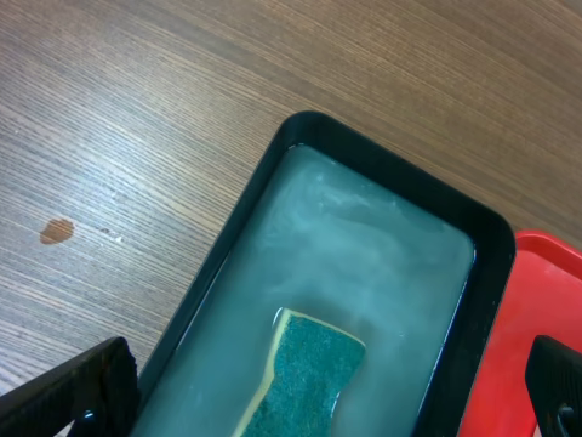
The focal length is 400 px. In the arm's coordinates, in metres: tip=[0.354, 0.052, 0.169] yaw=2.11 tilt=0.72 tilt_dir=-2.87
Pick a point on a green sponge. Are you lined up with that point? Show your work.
Green sponge: pixel (307, 378)
Going straight down, the gripper lands at: (268, 329)
Error right in the image ≈ 0.023 m
Error up in the image ≈ -0.028 m
Image right, in the arm's axes = (cos(yaw), sin(yaw)) = (cos(2.11), sin(2.11)) = (-0.513, 0.858)
Image up, in the arm's axes = (-sin(yaw), cos(yaw)) = (-0.858, -0.513)
Move = error right × image right + error up × image up = 0.023 × (-0.513, 0.858) + (-0.028) × (-0.858, -0.513) = (0.012, 0.034) m
Target = tip + move = (0.354, 0.052) + (0.012, 0.034) = (0.366, 0.086) m
Length of the move = √(0.012² + 0.034²) = 0.036 m
Lined up (within 0.02 m)? 0.036 ≥ 0.02, so no
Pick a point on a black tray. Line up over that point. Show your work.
Black tray: pixel (343, 140)
Going straight down, the gripper lands at: (268, 329)
Error right in the image ≈ 0.043 m
Error up in the image ≈ 0.129 m
Image right, in the arm's axes = (cos(yaw), sin(yaw)) = (cos(2.11), sin(2.11)) = (-0.513, 0.858)
Image up, in the arm's axes = (-sin(yaw), cos(yaw)) = (-0.858, -0.513)
Move = error right × image right + error up × image up = 0.043 × (-0.513, 0.858) + 0.129 × (-0.858, -0.513) = (-0.133, -0.029) m
Target = tip + move = (0.354, 0.052) + (-0.133, -0.029) = (0.221, 0.023) m
Length of the move = √((-0.133)² + (-0.029)²) = 0.136 m
Already lined up (within 0.02 m)? 0.136 ≥ 0.02, so no
